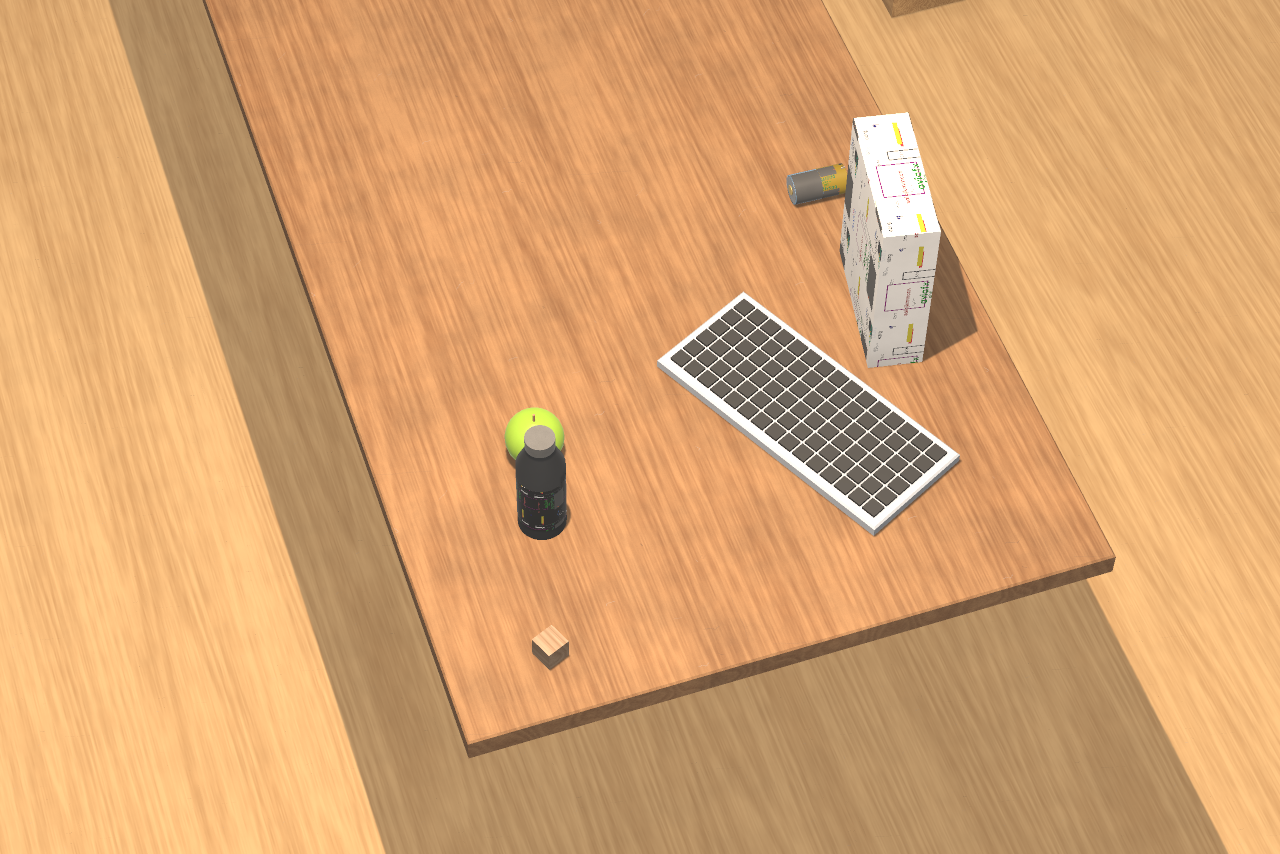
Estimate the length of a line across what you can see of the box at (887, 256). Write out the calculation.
Real span ~ 26.4 cm
Endpoints: (877, 366), (902, 113)
Span in the image = sqrt((902 - 877)**2 + (366 - 113)**2) = 254 px
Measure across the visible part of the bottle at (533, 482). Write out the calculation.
Real span ~ 4.7 cm
Endpoints: (516, 483), (565, 481)
Span in the image = sqrt((565 - 516)**2 + (483 - 481)**2) = 49 px
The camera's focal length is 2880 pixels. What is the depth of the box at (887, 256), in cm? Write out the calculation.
Distance = focal length * real span / span in the image = 2880 * 26.4 / 254 = 299.3 cm
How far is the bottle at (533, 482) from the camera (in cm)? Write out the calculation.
Distance = focal length * real span / span in the image = 2880 * 4.7 / 49 = 276.2 cm
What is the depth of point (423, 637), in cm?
375.1
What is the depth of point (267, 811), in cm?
359.7
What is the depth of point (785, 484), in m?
2.90
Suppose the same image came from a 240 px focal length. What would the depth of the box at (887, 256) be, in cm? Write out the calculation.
Distance = focal length * real span / span in the image = 240 * 26.4 / 254 = 24.9 cm
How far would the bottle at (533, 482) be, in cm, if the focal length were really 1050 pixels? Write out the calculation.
Distance = focal length * real span / span in the image = 1050 * 4.7 / 49 = 100.7 cm
